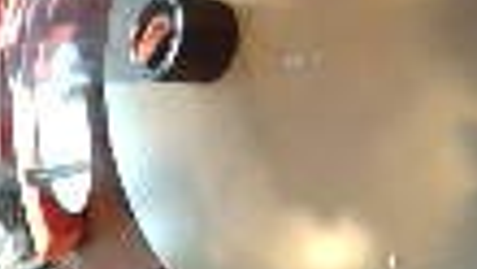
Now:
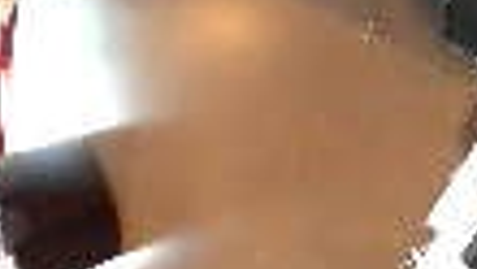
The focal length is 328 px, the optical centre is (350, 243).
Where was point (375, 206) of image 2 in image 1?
out of view
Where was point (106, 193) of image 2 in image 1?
[237, 27]
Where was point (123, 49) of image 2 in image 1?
out of view
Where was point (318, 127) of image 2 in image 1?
out of view
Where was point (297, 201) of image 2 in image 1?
out of view
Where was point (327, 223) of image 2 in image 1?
out of view
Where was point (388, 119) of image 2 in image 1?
out of view
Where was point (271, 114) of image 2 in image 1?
out of view
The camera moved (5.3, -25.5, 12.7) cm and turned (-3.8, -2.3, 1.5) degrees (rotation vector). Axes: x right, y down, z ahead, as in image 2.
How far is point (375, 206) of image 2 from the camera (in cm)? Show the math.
In image 1: out of view, so can't triangulate
Depth by eye ≈ 11.3 cm
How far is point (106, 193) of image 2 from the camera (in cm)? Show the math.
In image 1: (237, 27)
Lens distortion: too large to triangulate
Depth by eye ≈ 21.8 cm
